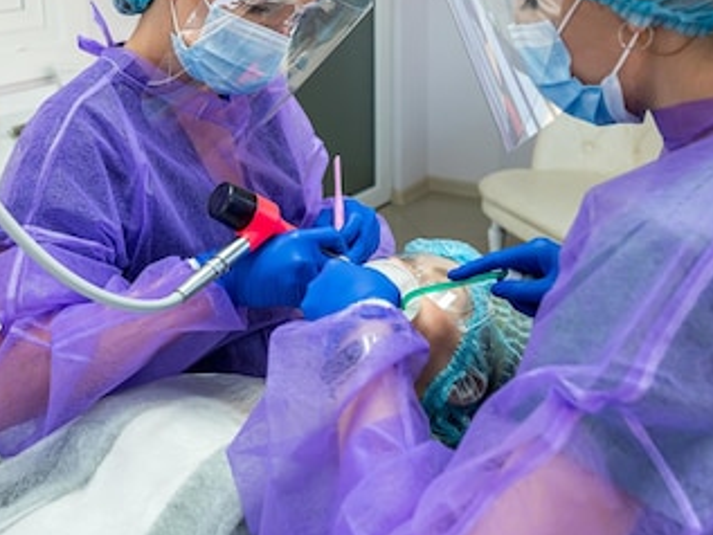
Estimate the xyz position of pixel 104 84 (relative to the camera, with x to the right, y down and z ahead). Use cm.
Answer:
(-30, -22, 117)

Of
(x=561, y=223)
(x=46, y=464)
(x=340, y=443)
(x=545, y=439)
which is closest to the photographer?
(x=545, y=439)

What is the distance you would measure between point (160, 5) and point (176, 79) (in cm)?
10

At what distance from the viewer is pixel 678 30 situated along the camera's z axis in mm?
832

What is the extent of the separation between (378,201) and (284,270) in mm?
2969

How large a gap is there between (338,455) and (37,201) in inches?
19.0

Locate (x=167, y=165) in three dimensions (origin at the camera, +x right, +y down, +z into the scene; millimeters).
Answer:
(-234, -127, 1210)

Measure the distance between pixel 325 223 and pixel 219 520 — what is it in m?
0.56

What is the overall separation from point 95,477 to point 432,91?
3.28 m

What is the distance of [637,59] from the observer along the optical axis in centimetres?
86

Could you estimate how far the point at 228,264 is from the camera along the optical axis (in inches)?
39.0

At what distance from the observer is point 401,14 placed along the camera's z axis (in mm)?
3804

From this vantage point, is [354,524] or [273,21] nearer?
[354,524]

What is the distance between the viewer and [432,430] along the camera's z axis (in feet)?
3.58

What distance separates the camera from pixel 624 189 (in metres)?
0.79

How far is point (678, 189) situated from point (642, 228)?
47 millimetres

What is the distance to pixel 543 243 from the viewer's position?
3.92 ft

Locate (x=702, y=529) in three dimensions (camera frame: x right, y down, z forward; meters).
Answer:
(0.22, 0.17, 0.67)

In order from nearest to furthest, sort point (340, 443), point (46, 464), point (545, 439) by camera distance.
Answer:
point (545, 439) → point (340, 443) → point (46, 464)

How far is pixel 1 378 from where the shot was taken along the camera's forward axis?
3.55ft

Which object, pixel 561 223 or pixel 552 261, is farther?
pixel 561 223

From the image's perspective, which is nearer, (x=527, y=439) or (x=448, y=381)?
(x=527, y=439)

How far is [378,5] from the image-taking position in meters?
3.70
